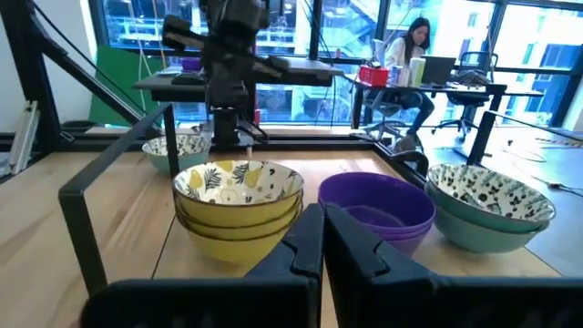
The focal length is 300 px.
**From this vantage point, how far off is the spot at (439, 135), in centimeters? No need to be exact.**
around 348 centimeters

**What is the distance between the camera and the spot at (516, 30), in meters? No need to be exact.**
around 3.22 meters

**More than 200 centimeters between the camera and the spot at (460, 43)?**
yes

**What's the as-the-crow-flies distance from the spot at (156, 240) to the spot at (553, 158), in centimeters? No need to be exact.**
around 393 centimeters

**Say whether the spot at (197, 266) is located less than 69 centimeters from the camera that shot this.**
yes

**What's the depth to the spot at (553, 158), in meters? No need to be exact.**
around 3.06 meters

